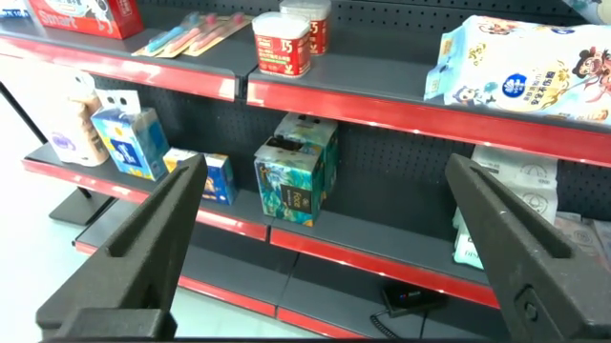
In this image, the depth of pixel [218, 67] is roughly 20.2 inches.
The image puts pixel [499, 125] at a depth of 16.5 inches.
Subtracting the depth of pixel [66, 30] from that of pixel [29, 234] gives 20.4 inches.
The 3D distance between pixel [66, 30] and pixel [218, 67] comes to 15.3 inches.
Looking through the camera, pixel [347, 207] is about 31.5 inches away.
For pixel [349, 58] versus pixel [580, 87], the deeper object is pixel [349, 58].
